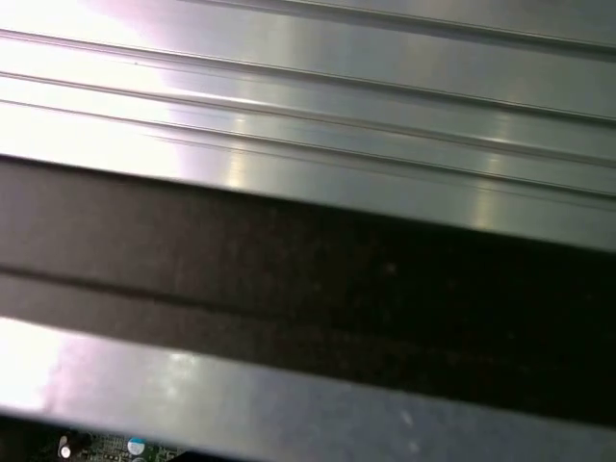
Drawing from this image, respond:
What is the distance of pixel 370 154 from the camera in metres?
0.197

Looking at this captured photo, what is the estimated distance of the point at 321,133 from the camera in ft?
0.651

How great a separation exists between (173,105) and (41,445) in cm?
17.6

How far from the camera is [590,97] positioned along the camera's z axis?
0.188 meters

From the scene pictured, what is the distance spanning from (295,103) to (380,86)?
44mm

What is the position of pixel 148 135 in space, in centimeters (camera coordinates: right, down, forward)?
(-8.5, -5.5, 20.4)

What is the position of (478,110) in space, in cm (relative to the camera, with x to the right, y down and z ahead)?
(8.8, -6.4, 19.3)

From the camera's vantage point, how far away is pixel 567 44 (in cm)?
18.9

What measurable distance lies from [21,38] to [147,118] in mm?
85

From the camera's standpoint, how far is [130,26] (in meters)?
0.204

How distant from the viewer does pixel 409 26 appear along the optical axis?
0.636 ft

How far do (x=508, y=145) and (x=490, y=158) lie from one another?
0.011m

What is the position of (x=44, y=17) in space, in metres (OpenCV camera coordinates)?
(-0.143, -0.120, 0.206)

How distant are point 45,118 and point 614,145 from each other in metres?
0.296

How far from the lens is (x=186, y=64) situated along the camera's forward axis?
20.3 cm

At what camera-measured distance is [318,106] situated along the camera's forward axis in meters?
0.198

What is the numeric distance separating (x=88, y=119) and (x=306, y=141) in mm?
120

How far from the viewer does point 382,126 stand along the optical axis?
7.72 inches
